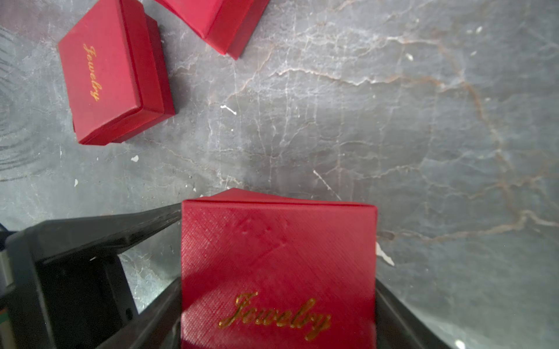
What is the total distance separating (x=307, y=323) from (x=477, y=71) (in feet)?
0.433

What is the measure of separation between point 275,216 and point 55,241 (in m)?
0.119

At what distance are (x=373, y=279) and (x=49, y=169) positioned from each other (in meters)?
0.391

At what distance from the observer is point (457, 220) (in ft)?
0.325

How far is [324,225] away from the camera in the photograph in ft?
0.259

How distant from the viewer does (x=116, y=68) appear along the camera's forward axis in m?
0.140

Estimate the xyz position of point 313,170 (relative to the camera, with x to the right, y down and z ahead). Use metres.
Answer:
(0.026, -0.002, 0.126)

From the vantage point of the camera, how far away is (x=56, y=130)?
249 mm

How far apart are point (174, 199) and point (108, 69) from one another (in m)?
0.104

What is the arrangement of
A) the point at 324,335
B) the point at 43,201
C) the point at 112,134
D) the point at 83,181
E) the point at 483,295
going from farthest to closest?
1. the point at 43,201
2. the point at 83,181
3. the point at 112,134
4. the point at 483,295
5. the point at 324,335

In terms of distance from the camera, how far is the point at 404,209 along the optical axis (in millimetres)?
108

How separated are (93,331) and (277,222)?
0.423 ft

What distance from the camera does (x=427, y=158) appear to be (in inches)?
4.03

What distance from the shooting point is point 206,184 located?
6.31 inches

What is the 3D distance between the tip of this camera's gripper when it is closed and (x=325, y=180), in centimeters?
6.3

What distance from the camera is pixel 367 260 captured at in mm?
77

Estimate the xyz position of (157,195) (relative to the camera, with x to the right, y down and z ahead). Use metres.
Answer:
(-0.110, 0.019, 0.184)

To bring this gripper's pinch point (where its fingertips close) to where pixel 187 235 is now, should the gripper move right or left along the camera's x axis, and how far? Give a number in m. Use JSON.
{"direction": "left", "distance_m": 0.037}

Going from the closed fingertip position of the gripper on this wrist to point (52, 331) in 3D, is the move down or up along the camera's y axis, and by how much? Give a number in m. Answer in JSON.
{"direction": "down", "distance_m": 0.019}

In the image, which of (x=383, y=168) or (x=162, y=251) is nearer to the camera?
(x=383, y=168)

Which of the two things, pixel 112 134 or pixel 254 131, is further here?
pixel 112 134

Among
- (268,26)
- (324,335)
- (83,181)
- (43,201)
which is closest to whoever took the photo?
(324,335)

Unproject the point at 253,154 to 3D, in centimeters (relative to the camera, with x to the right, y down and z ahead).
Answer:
(-1.5, -1.3, 14.2)

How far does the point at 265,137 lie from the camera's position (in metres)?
0.138

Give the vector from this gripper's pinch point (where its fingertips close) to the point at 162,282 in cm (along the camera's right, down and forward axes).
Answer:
(-10.8, 4.7, 9.3)

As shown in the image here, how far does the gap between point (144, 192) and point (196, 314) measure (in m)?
0.151

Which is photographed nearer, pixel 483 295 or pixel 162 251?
pixel 483 295
